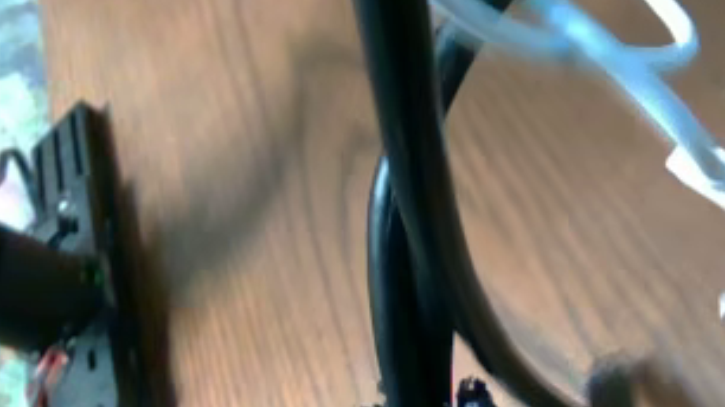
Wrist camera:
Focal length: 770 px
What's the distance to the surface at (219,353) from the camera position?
405 millimeters
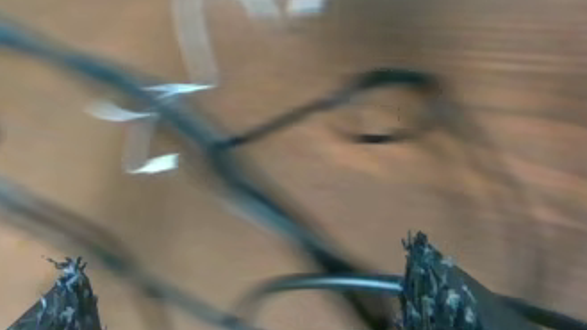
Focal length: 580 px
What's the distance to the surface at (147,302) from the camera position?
468 millimeters
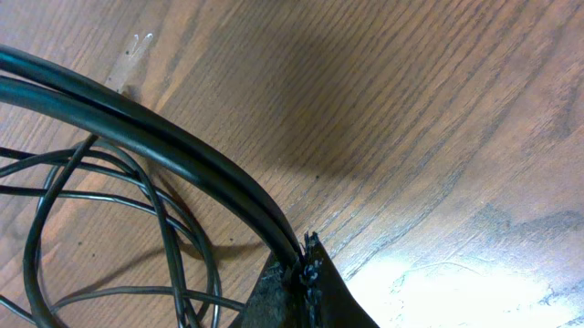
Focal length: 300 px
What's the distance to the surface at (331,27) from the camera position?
168 millimeters
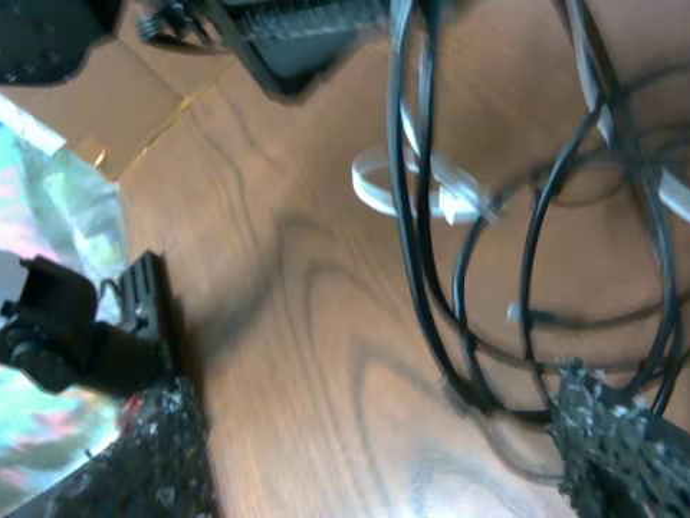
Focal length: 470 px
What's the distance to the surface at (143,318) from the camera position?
514 millimeters
